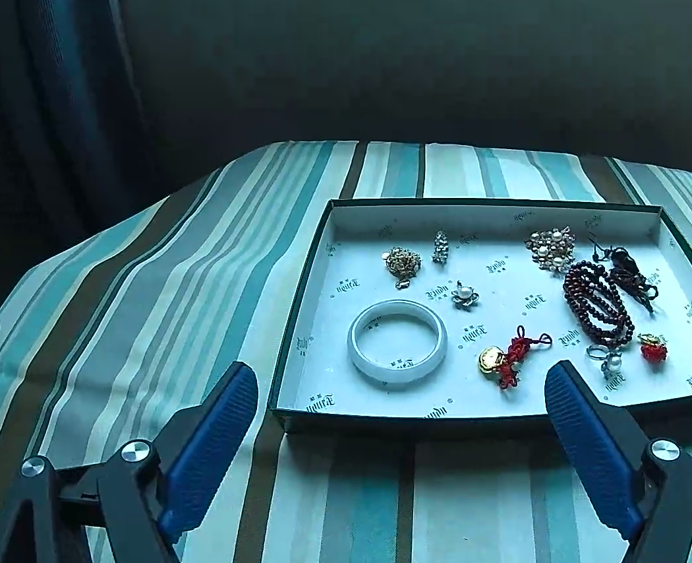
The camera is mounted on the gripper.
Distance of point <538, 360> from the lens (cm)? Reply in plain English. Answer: Depth: 25.6 cm.
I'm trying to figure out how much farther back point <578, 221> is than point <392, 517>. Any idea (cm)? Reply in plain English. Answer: It's 13.5 cm farther away.
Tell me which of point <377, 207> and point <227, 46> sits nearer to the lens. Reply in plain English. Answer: Point <377, 207>, I think.
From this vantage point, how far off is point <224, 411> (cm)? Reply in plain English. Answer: Depth: 10.0 cm.
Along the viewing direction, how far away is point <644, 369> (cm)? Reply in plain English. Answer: 23.0 cm from the camera.
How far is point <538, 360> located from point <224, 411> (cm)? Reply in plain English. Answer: It comes to 22.8 cm.
